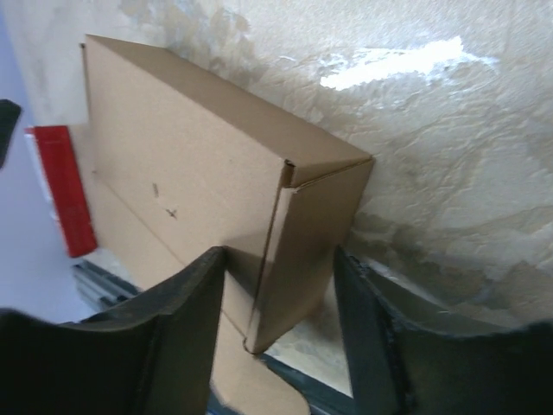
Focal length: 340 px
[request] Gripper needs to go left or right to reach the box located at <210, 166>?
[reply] Left.
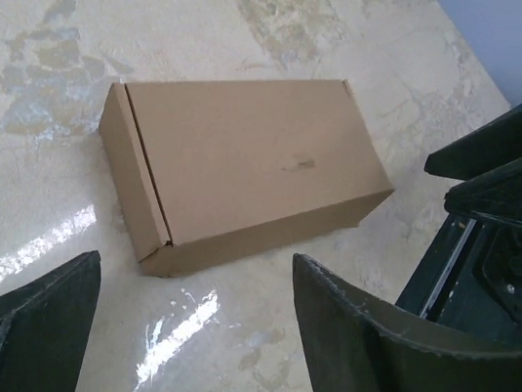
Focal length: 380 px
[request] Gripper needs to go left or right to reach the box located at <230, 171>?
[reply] Right.
